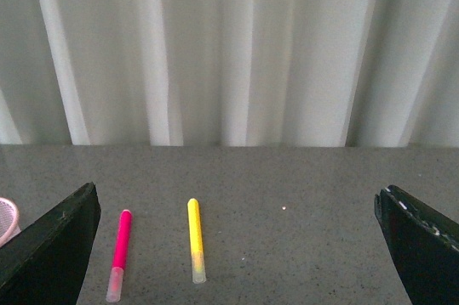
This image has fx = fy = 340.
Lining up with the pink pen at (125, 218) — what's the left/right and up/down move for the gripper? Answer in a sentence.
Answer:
Centering the claw on the pink pen means moving it 11.8 centimeters to the left and 28.5 centimeters down.
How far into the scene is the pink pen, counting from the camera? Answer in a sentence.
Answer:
The range from the camera to the pink pen is 46.8 centimeters.
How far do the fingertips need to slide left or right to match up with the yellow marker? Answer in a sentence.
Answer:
Lining my fingers up with the yellow marker takes a sideways move of 2.0 centimeters to the left.
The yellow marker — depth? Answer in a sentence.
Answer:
From the viewpoint of this photo, the yellow marker is 44.0 centimeters away.
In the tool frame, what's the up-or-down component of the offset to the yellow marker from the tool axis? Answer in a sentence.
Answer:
In the gripper's frame, the yellow marker sits relative to its pointing line, up or down, at 28.3 centimeters down.
